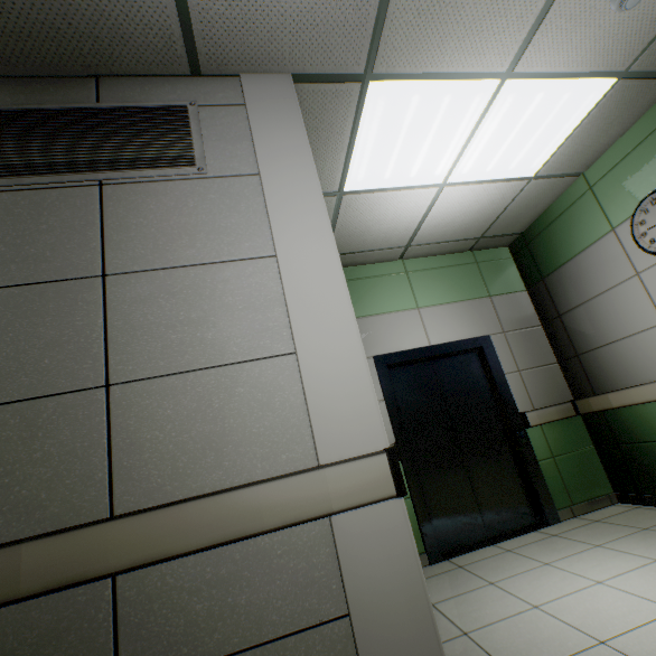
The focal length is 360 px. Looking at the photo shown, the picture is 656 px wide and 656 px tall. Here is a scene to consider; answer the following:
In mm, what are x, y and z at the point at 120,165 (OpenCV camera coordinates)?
(-999, -783, 1773)

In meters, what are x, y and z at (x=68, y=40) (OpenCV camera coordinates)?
(-1.23, -1.37, 1.78)

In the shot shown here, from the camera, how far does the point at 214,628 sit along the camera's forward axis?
116 cm

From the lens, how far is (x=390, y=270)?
14.8 feet

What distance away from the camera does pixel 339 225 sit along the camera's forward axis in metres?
3.62

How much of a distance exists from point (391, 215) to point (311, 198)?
79.3 inches

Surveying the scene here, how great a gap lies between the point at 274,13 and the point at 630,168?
3320 mm

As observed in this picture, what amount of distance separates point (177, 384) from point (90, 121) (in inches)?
56.8

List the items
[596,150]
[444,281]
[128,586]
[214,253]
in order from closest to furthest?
[128,586] < [214,253] < [596,150] < [444,281]

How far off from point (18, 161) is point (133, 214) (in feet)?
1.91

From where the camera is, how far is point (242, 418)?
1418mm

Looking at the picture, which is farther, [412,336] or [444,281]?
[444,281]

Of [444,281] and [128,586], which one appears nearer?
[128,586]

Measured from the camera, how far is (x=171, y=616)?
1159 millimetres

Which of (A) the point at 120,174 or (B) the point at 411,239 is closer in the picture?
(A) the point at 120,174

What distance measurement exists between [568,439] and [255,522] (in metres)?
4.10

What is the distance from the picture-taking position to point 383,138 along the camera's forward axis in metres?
2.72

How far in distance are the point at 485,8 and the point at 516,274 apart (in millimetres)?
3344

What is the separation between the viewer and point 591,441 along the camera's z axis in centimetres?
402

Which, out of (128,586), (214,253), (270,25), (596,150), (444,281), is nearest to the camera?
(128,586)

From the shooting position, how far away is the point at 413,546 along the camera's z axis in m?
1.30

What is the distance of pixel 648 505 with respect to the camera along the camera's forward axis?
3462mm

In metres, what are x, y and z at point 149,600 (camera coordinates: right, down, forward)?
(-0.59, 0.90, 1.17)
